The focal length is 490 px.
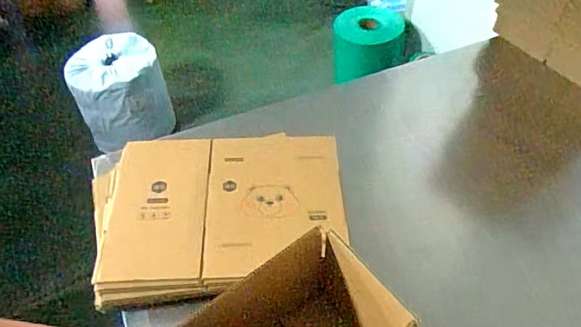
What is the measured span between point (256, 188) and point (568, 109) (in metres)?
0.827

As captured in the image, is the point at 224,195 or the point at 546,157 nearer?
the point at 224,195

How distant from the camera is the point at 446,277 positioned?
57.83 inches

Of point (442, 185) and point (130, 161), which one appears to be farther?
point (442, 185)

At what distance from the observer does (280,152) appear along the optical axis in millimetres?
900

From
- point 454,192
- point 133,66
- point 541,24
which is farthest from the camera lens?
point 133,66

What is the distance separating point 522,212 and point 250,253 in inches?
35.48

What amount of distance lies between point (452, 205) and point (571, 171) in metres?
0.319

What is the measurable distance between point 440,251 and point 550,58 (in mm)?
601

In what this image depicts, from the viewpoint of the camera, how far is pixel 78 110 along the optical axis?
84.23 inches

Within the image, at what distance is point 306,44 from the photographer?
256.5 centimetres

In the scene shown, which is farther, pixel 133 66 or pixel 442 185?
pixel 133 66

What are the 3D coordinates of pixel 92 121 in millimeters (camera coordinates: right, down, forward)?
(-885, -189, 2196)

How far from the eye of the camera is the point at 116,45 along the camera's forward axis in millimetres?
2377

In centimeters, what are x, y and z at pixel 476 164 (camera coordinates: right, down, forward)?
(51.3, 0.2, 137.3)

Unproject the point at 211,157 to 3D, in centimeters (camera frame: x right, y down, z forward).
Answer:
(-14.3, -1.0, 89.2)

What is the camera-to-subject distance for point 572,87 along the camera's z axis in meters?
1.183

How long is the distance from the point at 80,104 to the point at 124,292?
1.641 meters

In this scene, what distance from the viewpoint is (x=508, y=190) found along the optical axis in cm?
134.5

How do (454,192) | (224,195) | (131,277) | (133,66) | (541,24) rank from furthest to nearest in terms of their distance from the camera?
(133,66) > (454,192) > (541,24) > (224,195) > (131,277)

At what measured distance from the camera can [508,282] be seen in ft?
4.558

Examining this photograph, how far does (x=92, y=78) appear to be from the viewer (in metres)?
2.165

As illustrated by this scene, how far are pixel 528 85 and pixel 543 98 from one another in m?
0.048
